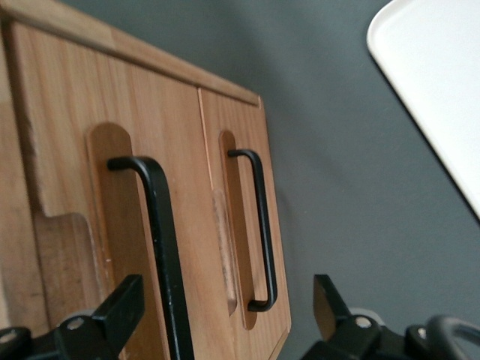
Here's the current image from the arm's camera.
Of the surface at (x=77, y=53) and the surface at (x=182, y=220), the surface at (x=77, y=53) is higher.
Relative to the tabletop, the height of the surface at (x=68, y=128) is 29.2 centimeters.
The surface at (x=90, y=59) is 27.3 centimeters above the tabletop.
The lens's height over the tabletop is 38.7 centimeters.
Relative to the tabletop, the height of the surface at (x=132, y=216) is 26.2 centimeters.
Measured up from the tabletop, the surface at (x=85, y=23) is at 27.4 centimeters.
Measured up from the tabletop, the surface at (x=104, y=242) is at 28.4 centimeters.
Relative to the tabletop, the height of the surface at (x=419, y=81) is 0.0 centimeters.
